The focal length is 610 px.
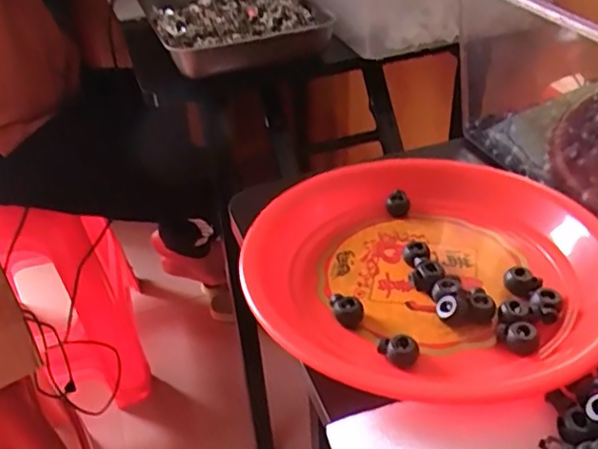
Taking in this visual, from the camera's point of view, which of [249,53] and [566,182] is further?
[249,53]

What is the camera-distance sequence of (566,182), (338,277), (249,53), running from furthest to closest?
1. (249,53)
2. (566,182)
3. (338,277)

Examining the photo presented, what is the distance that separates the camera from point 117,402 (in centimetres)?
119.1

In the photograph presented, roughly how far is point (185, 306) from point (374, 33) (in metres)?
0.89

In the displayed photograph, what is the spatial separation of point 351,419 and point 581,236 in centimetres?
17.5

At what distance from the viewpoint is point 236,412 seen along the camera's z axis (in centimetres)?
115.7

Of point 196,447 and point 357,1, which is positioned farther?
point 196,447

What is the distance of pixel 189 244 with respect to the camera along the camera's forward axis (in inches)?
46.47

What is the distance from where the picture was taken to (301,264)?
413 millimetres

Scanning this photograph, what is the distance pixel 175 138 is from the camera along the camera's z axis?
883 mm

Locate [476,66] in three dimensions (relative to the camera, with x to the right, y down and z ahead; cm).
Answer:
(22.7, -20.3, 79.3)

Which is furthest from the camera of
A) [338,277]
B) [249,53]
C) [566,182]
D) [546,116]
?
[249,53]

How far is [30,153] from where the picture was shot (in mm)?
852

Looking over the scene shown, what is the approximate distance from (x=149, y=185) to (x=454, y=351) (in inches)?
28.41

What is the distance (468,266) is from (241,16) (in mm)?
522

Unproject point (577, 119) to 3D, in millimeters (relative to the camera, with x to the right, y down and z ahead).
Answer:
(225, -85, 500)

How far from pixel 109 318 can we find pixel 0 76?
1.678 ft

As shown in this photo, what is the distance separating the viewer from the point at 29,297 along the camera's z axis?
1458 mm

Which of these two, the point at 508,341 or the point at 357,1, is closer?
the point at 508,341

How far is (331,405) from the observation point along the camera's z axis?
0.32 m

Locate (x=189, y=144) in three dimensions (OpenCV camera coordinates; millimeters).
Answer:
(-160, -118, 898)

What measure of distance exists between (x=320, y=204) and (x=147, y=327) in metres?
1.09

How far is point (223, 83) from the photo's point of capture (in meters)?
0.71
